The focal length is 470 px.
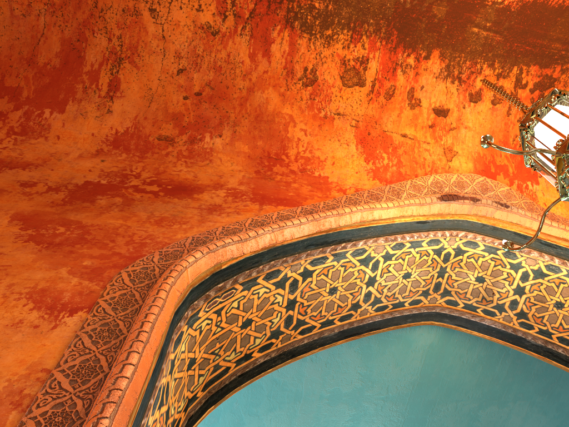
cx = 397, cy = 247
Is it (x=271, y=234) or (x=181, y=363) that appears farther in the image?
(x=271, y=234)

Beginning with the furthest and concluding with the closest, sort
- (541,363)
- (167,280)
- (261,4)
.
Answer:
(541,363), (261,4), (167,280)

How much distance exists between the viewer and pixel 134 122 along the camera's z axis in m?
3.34

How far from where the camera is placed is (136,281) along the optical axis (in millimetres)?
2168

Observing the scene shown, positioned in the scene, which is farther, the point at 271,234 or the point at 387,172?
the point at 387,172

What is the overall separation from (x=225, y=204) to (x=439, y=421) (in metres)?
3.39

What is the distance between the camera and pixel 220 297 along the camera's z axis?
2.62m

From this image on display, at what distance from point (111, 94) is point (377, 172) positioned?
1.99 meters

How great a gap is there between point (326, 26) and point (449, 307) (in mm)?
2544

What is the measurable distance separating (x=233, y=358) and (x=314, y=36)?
2485mm

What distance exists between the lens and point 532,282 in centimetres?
394

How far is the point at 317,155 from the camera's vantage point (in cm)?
364

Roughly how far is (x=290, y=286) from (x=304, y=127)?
1.34m

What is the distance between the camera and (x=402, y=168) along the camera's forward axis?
3805mm

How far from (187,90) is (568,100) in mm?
2725

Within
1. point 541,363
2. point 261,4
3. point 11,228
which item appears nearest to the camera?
point 11,228

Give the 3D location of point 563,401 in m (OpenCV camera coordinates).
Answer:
(1.87, 1.72, 5.29)

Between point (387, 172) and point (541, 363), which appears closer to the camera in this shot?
point (387, 172)

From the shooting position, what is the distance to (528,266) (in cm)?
389

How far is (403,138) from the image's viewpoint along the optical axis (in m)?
3.93

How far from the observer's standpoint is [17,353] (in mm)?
1717

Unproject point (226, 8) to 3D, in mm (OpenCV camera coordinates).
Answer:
(-1311, -1780, 3529)

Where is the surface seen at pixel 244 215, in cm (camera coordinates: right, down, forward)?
(-96, -20, 295)
